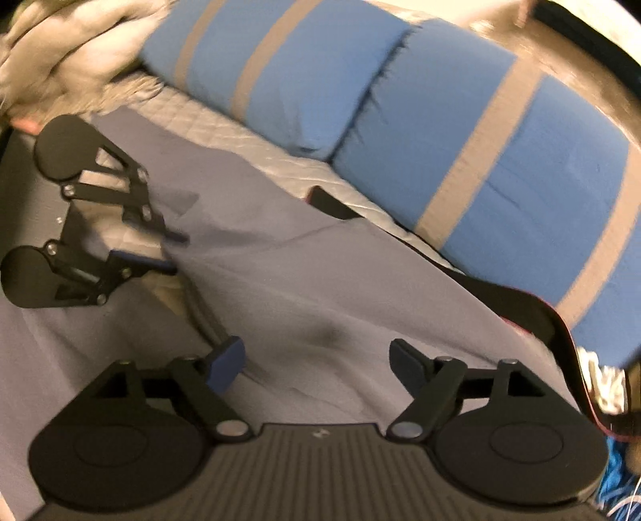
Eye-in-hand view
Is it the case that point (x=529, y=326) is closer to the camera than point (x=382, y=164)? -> yes
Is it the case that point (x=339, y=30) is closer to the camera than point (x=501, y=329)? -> no
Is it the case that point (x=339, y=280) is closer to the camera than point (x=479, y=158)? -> yes
